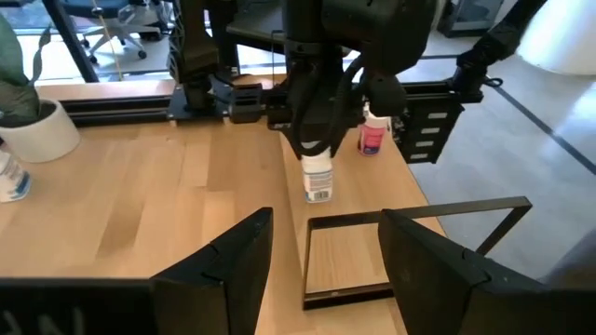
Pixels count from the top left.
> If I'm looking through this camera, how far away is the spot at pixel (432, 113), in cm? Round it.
Approximately 73 cm.
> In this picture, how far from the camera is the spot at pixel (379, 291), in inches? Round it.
Roughly 15 in.
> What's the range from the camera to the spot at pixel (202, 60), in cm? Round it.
About 56 cm.
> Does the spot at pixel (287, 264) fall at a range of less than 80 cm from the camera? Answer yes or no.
Yes.
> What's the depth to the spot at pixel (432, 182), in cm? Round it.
I'd say 165 cm.
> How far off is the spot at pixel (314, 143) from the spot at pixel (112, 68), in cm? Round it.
306 cm or so.
